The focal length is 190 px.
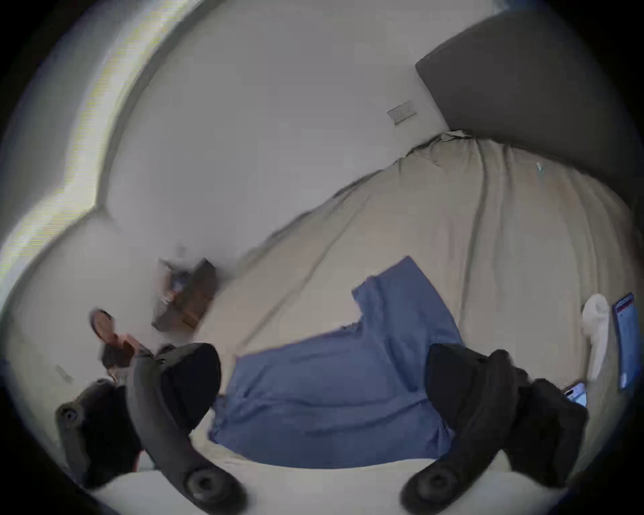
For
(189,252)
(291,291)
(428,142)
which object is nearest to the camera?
(291,291)

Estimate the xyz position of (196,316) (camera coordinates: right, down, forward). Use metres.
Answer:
(-1.064, 0.496, 1.352)

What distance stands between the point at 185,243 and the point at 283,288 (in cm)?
143.8

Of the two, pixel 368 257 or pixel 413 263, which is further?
pixel 368 257

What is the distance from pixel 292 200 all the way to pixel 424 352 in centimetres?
122.5

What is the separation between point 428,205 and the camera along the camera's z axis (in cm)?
56.5

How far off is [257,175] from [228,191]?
0.865 ft

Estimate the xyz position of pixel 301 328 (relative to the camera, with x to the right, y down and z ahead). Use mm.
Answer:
(-57, 199, 513)

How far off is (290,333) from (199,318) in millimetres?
1317

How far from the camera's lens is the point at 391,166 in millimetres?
1078

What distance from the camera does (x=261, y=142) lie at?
3.449 ft

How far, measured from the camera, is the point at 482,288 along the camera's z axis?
279 millimetres

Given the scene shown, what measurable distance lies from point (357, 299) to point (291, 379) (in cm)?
25.5

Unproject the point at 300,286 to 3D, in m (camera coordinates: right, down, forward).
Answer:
(-0.076, 0.102, 0.682)

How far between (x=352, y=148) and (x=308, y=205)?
489mm

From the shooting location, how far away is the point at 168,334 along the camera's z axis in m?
1.68

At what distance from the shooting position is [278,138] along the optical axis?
1.04 m

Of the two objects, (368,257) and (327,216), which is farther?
(327,216)

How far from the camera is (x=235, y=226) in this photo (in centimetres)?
142.7

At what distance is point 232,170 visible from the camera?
1157mm

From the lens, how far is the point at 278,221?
1.39 m

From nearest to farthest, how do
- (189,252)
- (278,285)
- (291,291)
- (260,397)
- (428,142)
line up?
(260,397) < (291,291) < (278,285) < (428,142) < (189,252)

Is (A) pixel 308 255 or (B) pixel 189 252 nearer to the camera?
(A) pixel 308 255
